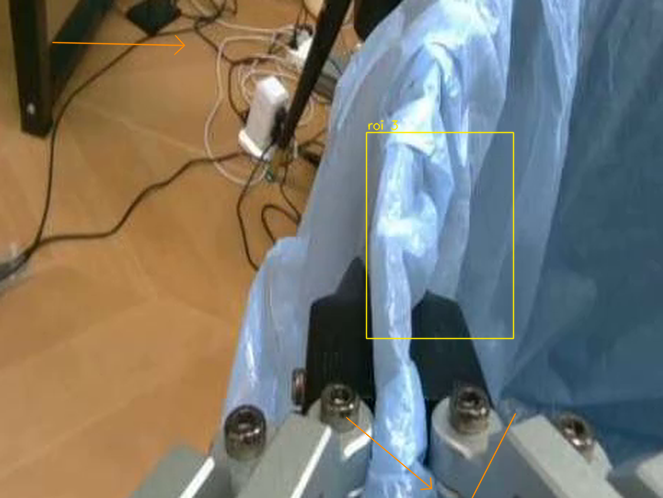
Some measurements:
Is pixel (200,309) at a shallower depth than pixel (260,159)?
yes
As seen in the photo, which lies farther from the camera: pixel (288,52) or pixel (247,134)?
pixel (288,52)
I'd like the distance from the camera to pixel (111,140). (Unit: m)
~1.17 m
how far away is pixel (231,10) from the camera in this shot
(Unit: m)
~1.69 m
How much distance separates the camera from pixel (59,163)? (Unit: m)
~1.08 m
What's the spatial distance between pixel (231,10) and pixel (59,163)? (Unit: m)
~0.83 m
